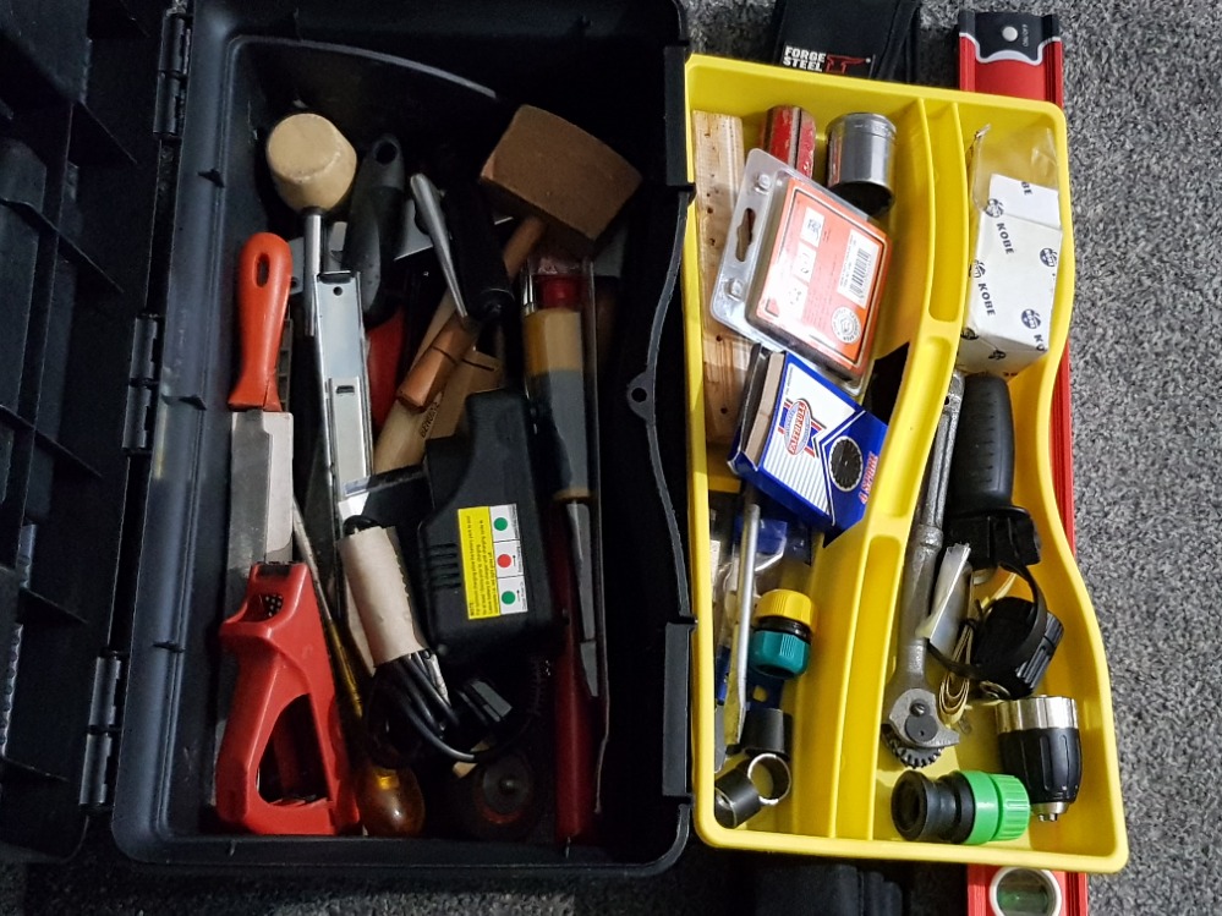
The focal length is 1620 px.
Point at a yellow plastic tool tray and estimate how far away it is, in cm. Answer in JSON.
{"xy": [878, 538], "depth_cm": 94.6}
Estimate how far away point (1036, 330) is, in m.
1.00
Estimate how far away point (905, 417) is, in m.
0.96
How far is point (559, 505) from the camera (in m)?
0.93
